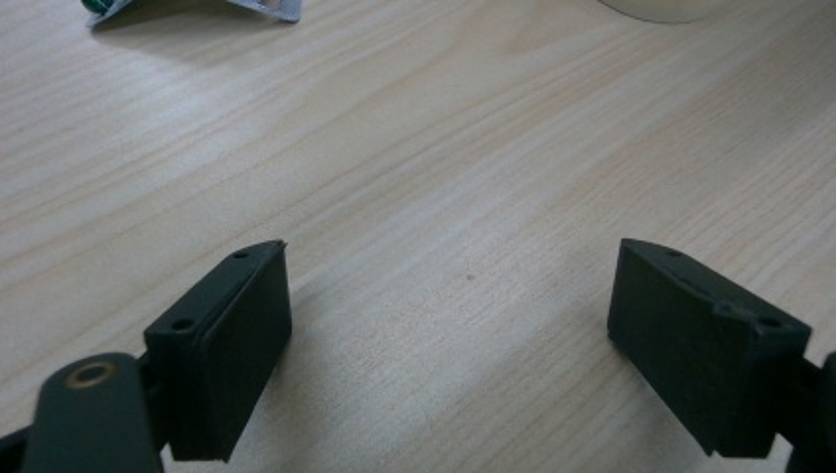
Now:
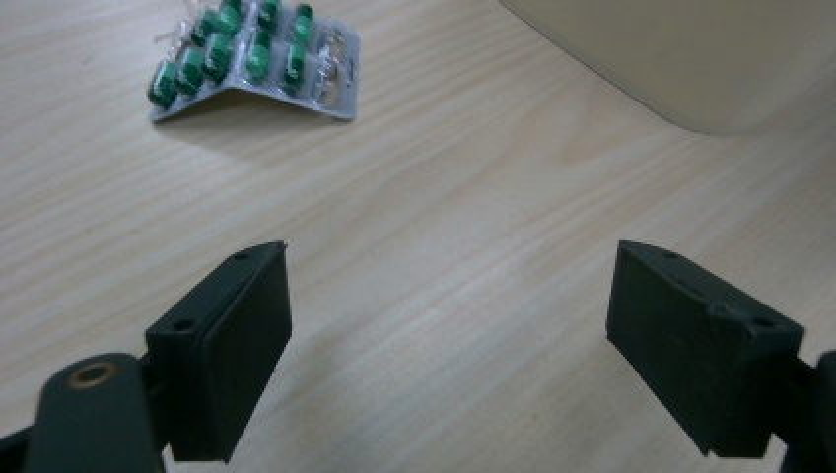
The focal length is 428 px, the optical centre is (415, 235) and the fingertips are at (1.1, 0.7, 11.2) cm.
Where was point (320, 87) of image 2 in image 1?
out of view
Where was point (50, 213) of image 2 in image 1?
out of view
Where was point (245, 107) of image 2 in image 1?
[186, 14]
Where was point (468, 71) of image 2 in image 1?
out of view
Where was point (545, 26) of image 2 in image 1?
out of view
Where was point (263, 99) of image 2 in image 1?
[205, 2]
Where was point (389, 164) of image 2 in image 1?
[332, 60]
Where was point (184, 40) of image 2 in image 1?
out of view
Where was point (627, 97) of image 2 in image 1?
out of view
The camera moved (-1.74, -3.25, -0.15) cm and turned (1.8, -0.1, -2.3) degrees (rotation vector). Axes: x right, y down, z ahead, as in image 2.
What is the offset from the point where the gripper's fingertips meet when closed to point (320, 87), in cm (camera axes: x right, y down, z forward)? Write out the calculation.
In image 1: out of view, so can't triangulate
Estimated depth ≈ 16.3 cm
Right of the camera = (x − centre x) × depth / focal length = (320 − 415) × 16.3 / 428 = -3.6 cm
Down from the camera = (y − centre y) × depth / focal length = (87 − 235) × 16.3 / 428 = -5.6 cm
Offset = (right, down, depth) − fingertips = (-3.6, -5.6, 16.3) − (1.1, 0.7, 11.2) = (-4.7, -6.3, 5.1) cm
Between the fingers? no
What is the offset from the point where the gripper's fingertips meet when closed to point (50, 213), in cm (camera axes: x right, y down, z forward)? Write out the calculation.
In image 1: out of view, so can't triangulate
Estimated depth ≈ 13.8 cm
Right of the camera = (x − centre x) × depth / focal length = (50 − 415) × 13.8 / 428 = -11.8 cm
Down from the camera = (y − centre y) × depth / focal length = (213 − 235) × 13.8 / 428 = -0.7 cm
Offset = (right, down, depth) − fingertips = (-11.8, -0.7, 13.8) − (1.1, 0.7, 11.2) = (-12.9, -1.4, 2.6) cm
Between the fingers? no
